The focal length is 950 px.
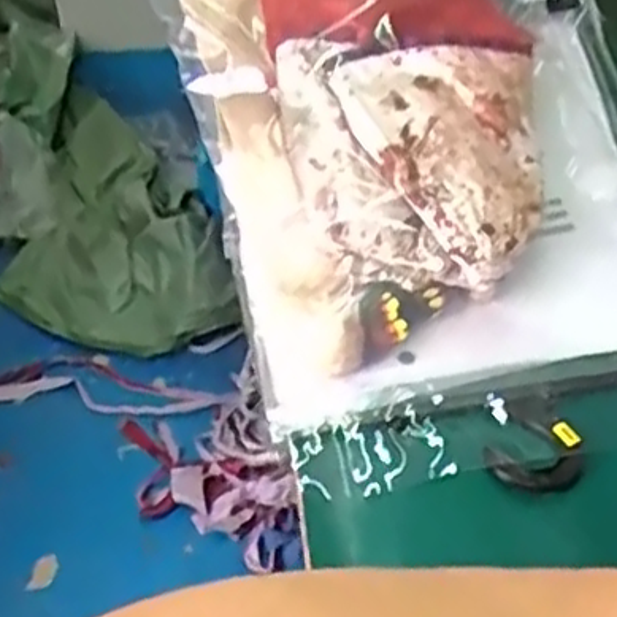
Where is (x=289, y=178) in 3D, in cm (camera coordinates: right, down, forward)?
(-1.2, -8.3, 61.1)

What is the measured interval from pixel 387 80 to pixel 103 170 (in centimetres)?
121.4

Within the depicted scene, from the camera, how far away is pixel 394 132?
609 millimetres

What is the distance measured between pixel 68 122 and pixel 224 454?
2.533ft

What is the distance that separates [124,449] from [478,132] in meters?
0.987

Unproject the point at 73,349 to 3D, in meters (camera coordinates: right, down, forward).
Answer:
(-0.407, 0.072, 1.648)

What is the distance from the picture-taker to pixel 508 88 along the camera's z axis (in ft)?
2.124

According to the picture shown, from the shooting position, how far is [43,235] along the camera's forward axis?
1733 millimetres

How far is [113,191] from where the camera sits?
1.791 metres

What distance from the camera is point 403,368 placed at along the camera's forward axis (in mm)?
578

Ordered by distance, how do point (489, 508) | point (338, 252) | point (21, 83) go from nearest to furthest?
point (489, 508) < point (338, 252) < point (21, 83)

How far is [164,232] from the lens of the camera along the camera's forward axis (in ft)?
5.361

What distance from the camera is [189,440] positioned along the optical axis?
1474 mm

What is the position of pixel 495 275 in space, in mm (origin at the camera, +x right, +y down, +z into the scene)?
(114, -20, 576)

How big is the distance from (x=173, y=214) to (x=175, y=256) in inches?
2.80

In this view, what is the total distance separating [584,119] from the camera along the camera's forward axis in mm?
699

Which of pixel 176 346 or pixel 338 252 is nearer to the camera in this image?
pixel 338 252

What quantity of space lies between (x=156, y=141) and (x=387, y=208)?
1479 millimetres

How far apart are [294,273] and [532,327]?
0.158m

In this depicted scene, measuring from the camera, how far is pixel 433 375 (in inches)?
22.91

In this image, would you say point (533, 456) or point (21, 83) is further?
point (21, 83)

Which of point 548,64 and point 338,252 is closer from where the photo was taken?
point 338,252

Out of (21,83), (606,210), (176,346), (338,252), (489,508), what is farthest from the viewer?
(21,83)
